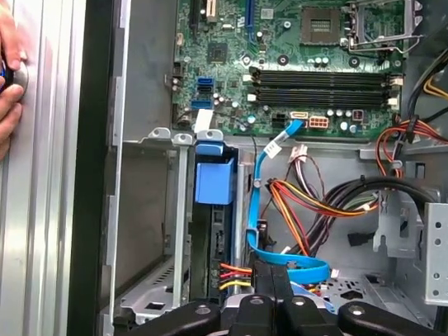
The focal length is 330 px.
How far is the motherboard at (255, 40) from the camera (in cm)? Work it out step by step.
Actual size ≈ 23.4 cm
Edge pixels: (175, 38), (399, 45)
Apparent size = √((399 - 175)² + (45 - 38)²) = 224 px
Distance from the camera = focal length × actual size / apparent size = 330 × 23.4 / 224 = 34.5 cm
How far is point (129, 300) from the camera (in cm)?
22.3
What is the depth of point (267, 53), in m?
0.351
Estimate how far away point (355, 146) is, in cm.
34.8
